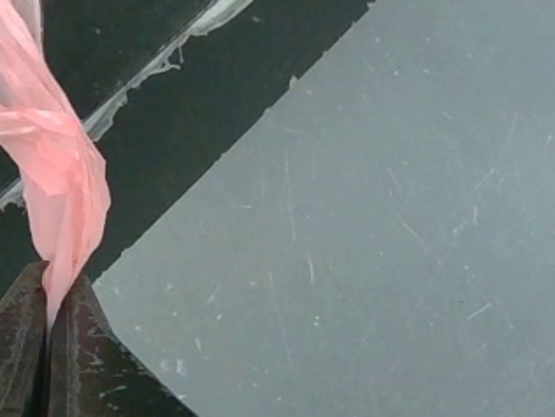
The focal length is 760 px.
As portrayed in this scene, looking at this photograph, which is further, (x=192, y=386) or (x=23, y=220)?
(x=192, y=386)

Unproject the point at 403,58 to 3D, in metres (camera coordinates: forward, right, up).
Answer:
(0.403, 0.060, 0.075)

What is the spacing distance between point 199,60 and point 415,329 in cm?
19.2

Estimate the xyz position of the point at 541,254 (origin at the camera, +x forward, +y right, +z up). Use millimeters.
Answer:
(480, 145, -26)

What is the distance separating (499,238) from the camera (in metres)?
0.459

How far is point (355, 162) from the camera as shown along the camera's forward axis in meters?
0.396

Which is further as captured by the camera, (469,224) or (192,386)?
(469,224)

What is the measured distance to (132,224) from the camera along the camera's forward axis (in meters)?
0.331

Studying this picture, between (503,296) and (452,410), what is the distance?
70mm

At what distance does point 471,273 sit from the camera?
0.452m

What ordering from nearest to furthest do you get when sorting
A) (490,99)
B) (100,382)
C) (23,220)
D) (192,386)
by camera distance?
(100,382) → (23,220) → (192,386) → (490,99)

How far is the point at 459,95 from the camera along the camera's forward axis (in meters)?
0.428

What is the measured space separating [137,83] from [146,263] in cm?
8.0

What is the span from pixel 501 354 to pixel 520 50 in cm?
17.0

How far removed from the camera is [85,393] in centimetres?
8.4

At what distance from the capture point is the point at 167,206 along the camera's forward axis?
340mm

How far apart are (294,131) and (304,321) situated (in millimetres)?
95

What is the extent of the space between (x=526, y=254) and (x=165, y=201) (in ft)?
0.754

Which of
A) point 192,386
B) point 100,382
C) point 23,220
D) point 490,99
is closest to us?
point 100,382

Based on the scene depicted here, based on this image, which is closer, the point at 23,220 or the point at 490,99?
the point at 23,220

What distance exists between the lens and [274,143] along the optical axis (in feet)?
1.206

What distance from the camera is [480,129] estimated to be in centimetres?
43.9

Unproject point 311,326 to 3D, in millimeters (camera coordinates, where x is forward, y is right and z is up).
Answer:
(395, 15, -59)
